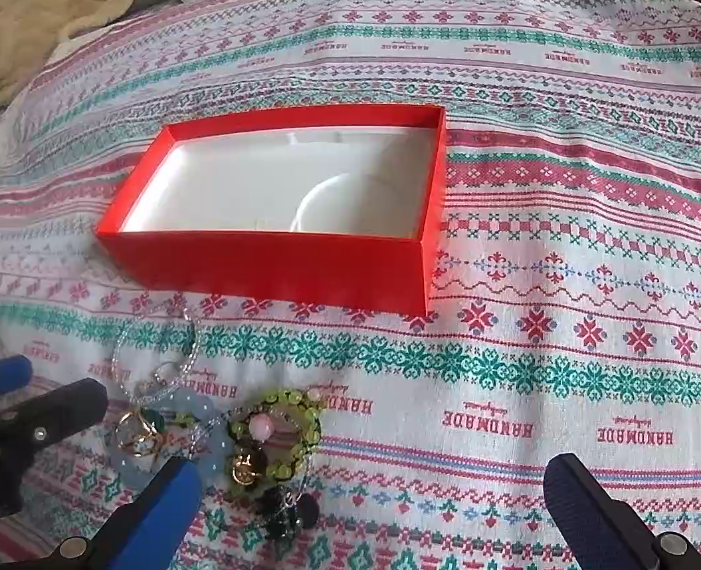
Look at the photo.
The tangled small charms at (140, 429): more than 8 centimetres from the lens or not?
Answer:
yes
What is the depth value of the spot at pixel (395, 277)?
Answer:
17.3 centimetres
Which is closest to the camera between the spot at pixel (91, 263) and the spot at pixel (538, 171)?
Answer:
the spot at pixel (538, 171)
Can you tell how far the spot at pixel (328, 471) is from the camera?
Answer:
16.5 centimetres
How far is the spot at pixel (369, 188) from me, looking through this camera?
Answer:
19.9 centimetres
